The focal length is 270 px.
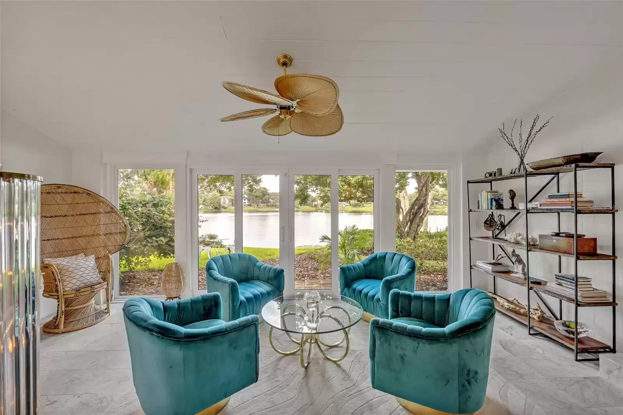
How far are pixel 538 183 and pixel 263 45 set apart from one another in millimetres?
3206

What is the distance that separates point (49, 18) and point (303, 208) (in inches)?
115

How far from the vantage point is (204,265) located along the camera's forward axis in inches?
153

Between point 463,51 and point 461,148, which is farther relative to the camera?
point 461,148

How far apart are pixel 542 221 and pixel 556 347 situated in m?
1.27

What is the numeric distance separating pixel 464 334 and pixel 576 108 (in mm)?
2565

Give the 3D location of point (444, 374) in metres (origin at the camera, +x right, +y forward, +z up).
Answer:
(0.79, 1.62, -0.99)

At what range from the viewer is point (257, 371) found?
1.84 m

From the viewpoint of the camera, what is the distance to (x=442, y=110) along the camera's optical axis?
2.90m

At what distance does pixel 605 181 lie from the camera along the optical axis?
2.41 m

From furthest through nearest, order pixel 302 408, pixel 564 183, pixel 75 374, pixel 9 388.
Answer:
pixel 564 183 > pixel 75 374 > pixel 302 408 > pixel 9 388

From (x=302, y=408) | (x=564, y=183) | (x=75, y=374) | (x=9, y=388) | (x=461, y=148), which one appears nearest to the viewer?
(x=9, y=388)

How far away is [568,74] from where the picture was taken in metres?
2.41

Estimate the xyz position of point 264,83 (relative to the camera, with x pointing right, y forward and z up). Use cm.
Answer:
(-41, 241, 109)

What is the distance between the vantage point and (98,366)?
2.32 m

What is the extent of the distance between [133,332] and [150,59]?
202 cm

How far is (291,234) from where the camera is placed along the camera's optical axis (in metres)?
3.86

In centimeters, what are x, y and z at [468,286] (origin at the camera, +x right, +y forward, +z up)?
(223, 385, -112)

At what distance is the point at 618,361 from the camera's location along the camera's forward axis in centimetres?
208

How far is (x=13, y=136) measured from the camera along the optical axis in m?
2.83

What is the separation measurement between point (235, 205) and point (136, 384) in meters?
2.45

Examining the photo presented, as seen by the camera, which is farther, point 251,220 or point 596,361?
point 251,220

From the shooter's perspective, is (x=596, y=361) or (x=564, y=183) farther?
(x=564, y=183)
